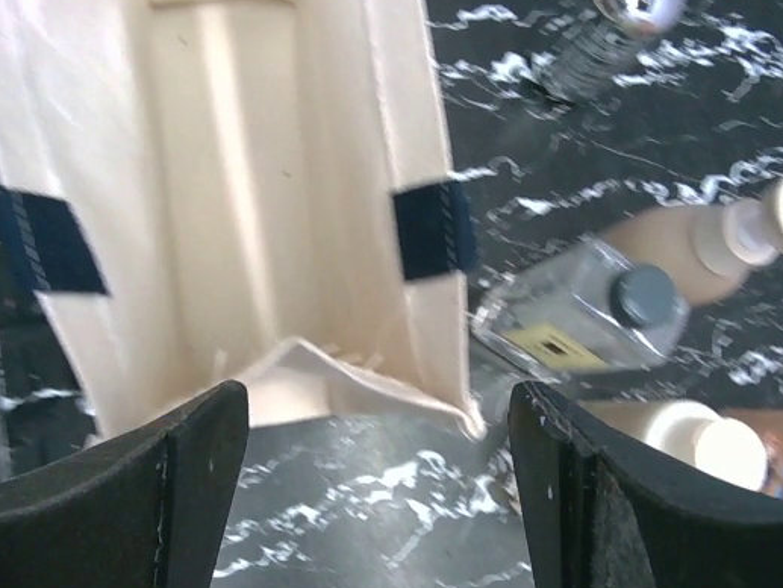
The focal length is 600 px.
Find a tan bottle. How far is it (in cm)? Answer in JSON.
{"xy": [708, 246], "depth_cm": 36.9}
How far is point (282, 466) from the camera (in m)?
0.43
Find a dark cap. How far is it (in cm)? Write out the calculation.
Pixel: (644, 291)
Opposite edges: (609, 296), (676, 296)
Apparent size = 676 - 609 = 67 px
True size ≈ 3.7 cm
Distance from the camera = focal length * true size / apparent size = 600 * 3.7 / 67 = 33.1 cm
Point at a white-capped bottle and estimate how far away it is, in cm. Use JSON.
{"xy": [715, 443], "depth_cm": 34.4}
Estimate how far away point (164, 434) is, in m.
0.10
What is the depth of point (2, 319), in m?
0.40
